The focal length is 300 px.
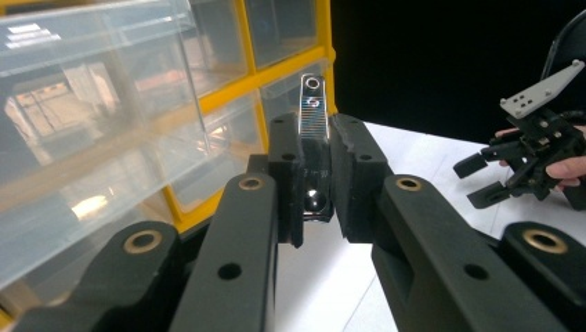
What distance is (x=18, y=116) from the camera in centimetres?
16.2

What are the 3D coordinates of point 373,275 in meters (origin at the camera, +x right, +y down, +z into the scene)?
(0.091, 0.124, 0.338)

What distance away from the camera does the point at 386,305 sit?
0.307 meters

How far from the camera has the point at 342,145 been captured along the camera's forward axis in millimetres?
96

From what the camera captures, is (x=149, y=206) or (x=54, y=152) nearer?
(x=54, y=152)

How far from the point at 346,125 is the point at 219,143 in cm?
19.9

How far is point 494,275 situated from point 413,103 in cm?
117.7

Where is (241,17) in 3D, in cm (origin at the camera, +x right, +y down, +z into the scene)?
(-4.5, -13.1, 26.3)

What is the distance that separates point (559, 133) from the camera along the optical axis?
1.109 ft

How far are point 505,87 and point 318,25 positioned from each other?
34.16 inches

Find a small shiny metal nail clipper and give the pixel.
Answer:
(313, 148)

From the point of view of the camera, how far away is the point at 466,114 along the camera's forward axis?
1.027 metres

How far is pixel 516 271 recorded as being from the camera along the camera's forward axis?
0.062 m

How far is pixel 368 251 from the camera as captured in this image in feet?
1.207

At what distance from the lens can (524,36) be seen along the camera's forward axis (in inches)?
33.86

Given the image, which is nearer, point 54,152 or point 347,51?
point 54,152

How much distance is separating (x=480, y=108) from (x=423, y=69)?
0.751 ft

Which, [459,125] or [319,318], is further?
[459,125]
